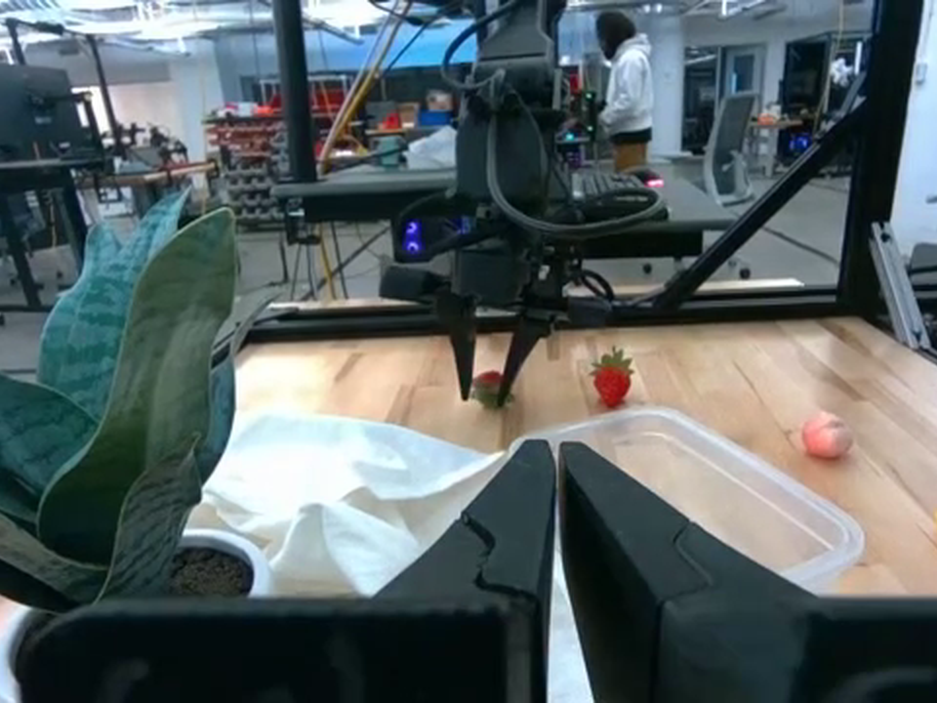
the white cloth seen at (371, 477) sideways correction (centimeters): left: 9.1
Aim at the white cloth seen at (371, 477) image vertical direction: down
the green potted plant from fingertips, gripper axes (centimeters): left: 16.2; down: 5.3; forward: 8.9
